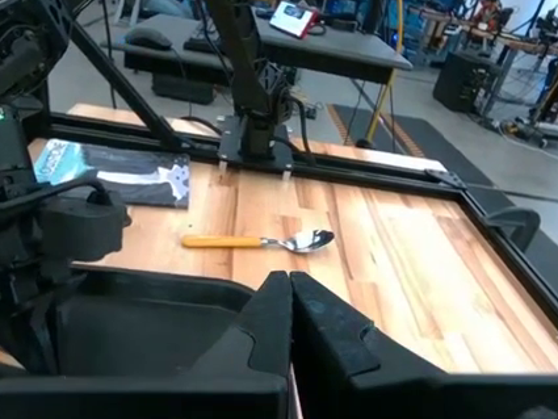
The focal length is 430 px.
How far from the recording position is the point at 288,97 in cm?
67.8

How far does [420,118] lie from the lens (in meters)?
4.240

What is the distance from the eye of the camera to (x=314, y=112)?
11.761 feet

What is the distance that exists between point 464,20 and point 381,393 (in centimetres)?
529.9

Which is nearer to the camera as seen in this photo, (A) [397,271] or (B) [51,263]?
(B) [51,263]

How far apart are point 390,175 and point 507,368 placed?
1.363 feet

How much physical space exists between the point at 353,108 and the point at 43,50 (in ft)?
12.410

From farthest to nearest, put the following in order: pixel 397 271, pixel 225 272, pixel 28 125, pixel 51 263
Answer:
pixel 28 125 > pixel 397 271 > pixel 225 272 > pixel 51 263

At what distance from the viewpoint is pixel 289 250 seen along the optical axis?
540 millimetres

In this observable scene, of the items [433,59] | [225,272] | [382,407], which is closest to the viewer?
[382,407]

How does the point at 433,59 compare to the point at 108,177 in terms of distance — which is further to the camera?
the point at 433,59

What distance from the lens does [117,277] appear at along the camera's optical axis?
40.9 centimetres

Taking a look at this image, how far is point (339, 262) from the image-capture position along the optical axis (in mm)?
541

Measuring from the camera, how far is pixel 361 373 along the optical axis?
0.061m

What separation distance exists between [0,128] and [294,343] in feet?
0.899

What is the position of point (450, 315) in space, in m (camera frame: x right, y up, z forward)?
(0.195, -0.121, 0.495)

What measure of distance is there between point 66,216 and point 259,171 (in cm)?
45.4

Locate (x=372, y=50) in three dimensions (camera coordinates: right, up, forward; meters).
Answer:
(0.241, 0.415, 1.131)

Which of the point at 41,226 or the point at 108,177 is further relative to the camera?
the point at 108,177

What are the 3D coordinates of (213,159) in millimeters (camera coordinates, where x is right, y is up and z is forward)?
(-110, 82, 701)

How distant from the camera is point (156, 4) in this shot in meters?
3.282

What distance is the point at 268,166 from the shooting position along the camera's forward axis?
2.295 feet

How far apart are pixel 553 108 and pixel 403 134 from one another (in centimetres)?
155.3
